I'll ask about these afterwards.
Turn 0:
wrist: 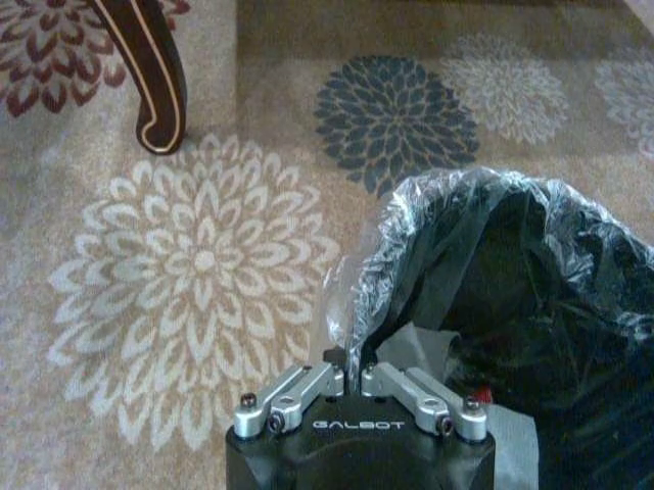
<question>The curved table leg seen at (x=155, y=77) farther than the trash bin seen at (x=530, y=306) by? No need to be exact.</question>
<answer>~29 centimeters</answer>
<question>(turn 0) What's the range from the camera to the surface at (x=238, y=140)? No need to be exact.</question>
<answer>~67 centimeters</answer>
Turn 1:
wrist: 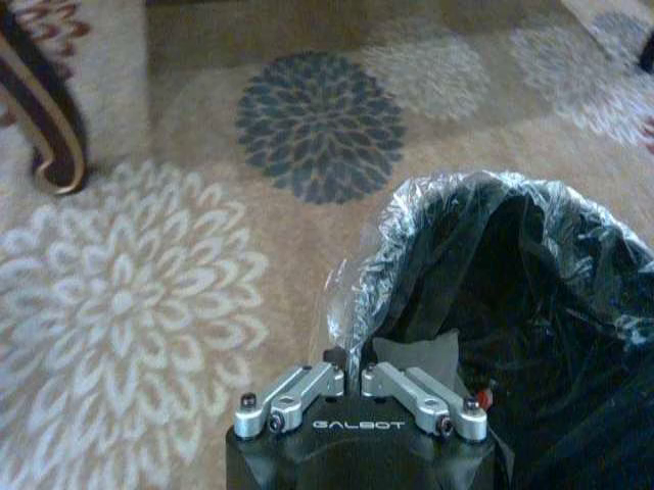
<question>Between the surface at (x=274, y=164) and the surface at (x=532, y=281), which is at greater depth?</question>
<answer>the surface at (x=274, y=164)</answer>
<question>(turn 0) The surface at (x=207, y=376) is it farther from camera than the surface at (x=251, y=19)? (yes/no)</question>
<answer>no</answer>
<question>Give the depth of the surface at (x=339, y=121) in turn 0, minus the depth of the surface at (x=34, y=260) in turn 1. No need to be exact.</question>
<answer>20 centimeters</answer>
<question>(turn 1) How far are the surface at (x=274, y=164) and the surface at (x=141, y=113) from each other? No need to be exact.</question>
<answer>~29 centimeters</answer>
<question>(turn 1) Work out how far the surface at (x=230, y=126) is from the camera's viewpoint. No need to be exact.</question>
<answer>~69 centimeters</answer>
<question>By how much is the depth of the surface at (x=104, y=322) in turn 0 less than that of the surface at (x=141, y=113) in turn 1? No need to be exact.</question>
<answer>18 centimeters</answer>
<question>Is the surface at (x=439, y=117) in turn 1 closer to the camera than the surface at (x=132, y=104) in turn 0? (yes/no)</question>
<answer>no</answer>
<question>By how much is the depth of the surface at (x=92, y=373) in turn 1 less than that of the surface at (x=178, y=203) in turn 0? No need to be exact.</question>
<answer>13 centimeters</answer>
